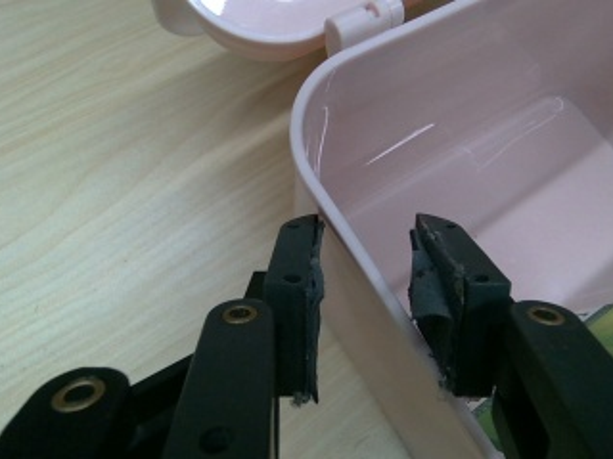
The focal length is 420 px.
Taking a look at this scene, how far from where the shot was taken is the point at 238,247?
0.217 m

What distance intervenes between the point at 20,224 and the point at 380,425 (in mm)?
203

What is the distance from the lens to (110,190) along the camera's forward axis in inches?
8.81

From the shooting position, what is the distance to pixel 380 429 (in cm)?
19.3

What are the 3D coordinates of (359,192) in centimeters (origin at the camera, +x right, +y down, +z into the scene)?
(2.9, -2.0, 22.4)

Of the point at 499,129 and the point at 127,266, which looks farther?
the point at 499,129

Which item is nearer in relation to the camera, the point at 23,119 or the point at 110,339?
the point at 110,339

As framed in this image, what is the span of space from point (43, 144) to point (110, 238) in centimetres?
6.7

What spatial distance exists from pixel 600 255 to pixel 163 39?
11.17 inches

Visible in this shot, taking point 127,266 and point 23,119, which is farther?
point 23,119

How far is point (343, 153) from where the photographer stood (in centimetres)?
19.0

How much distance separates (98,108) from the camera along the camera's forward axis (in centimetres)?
23.8

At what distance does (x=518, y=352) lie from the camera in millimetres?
65

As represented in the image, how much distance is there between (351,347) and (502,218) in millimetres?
114

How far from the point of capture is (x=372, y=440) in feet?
0.629

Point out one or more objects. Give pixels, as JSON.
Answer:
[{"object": "hinge", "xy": [363, 21]}]

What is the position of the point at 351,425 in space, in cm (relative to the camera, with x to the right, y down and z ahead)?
(2.1, 9.2, 19.3)

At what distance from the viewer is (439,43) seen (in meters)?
0.150
